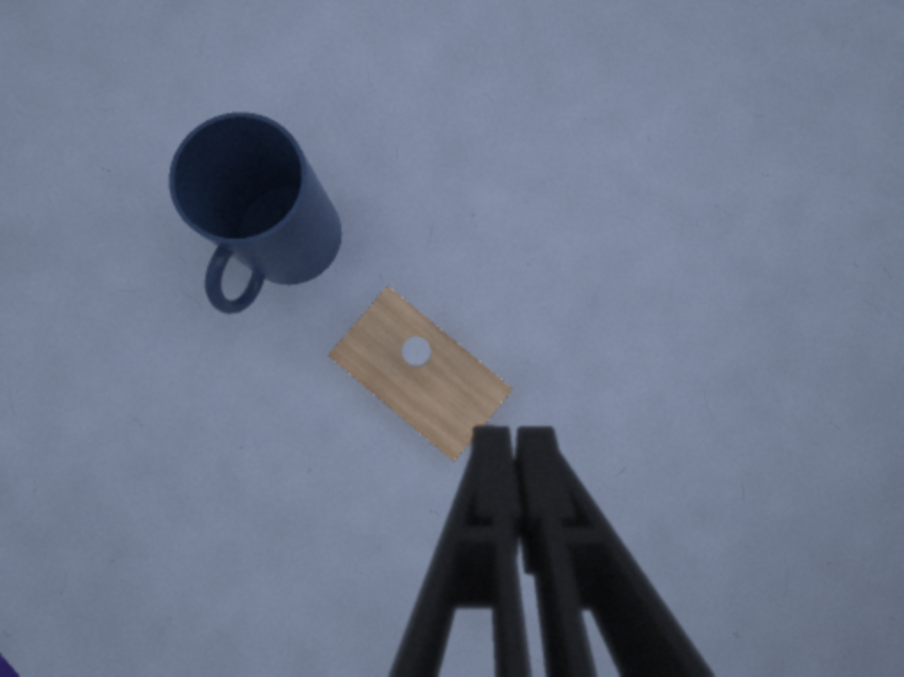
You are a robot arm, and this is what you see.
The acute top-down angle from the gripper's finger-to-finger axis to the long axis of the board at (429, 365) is 39°.
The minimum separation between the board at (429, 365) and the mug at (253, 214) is 47 millimeters.
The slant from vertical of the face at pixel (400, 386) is 90°.
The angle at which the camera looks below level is 83°.
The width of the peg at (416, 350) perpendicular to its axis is 20 millimeters.
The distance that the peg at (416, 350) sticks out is 29 millimeters.
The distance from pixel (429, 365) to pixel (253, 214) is 182 millimeters.
